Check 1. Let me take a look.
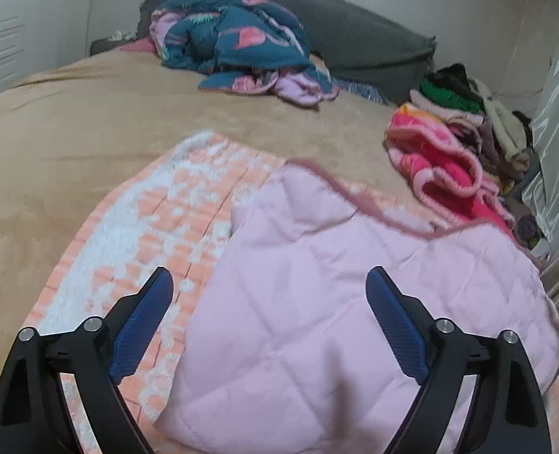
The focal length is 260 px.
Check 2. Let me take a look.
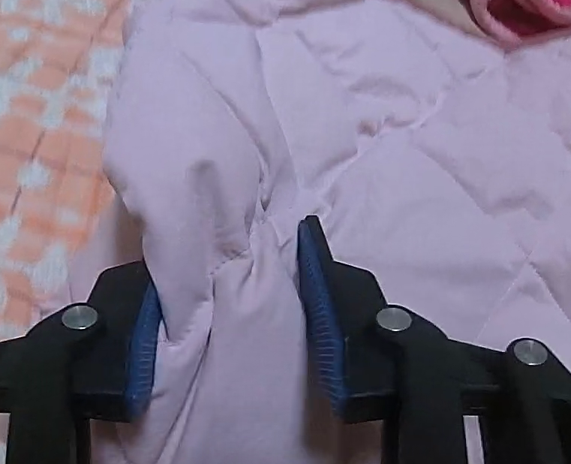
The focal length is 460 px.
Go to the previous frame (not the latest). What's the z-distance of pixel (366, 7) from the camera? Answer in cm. 134.3 cm
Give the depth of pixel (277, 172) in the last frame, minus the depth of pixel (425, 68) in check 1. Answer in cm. -129.5 cm
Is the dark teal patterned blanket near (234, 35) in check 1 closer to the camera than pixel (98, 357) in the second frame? No
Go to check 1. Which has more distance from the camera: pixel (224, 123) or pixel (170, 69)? Pixel (170, 69)
